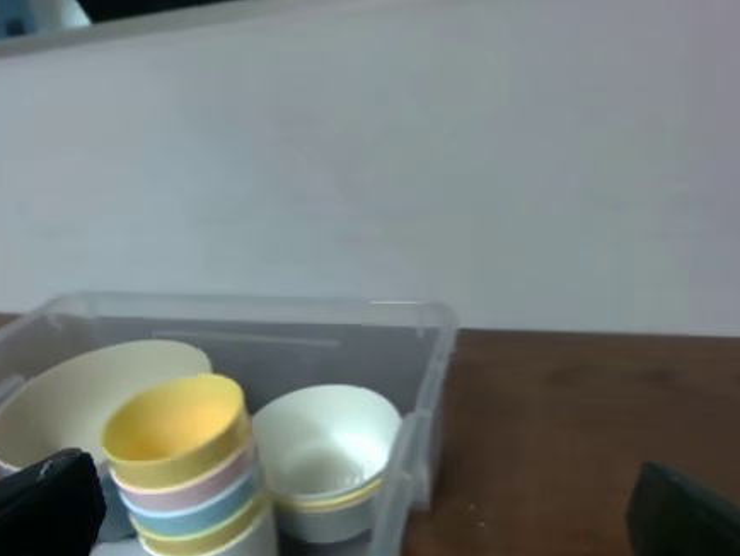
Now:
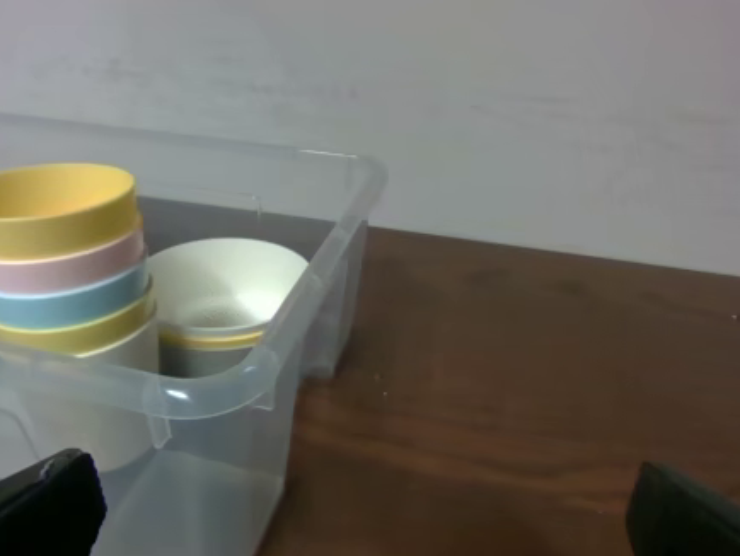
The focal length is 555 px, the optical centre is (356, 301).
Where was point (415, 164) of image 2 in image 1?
[481, 269]
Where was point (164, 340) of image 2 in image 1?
[277, 508]
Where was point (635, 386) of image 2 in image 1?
[738, 493]
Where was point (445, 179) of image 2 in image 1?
[513, 279]
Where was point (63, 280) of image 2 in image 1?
[196, 497]
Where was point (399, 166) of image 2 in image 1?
[467, 272]
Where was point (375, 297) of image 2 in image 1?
[460, 412]
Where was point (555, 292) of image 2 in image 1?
[640, 384]
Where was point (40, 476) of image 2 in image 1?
on the gripper
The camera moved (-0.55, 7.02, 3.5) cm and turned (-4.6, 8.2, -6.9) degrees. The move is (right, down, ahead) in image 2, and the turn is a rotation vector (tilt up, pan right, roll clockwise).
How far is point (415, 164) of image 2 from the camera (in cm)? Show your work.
Same point in image 1: (481, 269)
Lens distortion: small
Without the rotation = (481, 269) rotated by (4.6, -8.2, 6.9) degrees = (406, 236)
Disparity in y = 236 − 164 = 72 px
Pixels from centre = 236 − 301 = -65 px
Depth = (focal length × move down − pixels from centre × move ahead) / disparity = (555 × 7.02 − (-65) × 3.5) / 72 = (3896.1 − (-227.5)) / 72 = 4123.6 / 72 = 57.3 cm
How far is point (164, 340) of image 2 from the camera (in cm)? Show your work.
Same point in image 1: (277, 508)
Lens distortion: small
Without the rotation = (277, 508) rotated by (4.6, -8.2, 6.9) degrees = (175, 449)
Disparity in y = 449 − 340 = 109 px
Pixels from centre = 449 − 301 = 148 px
Depth = (focal length × move down − pixels from centre × move ahead) / disparity = (555 × 7.02 − 148 × 3.5) / 109 = (3896.1 − 518) / 109 = 3378.1 / 109 = 31.0 cm
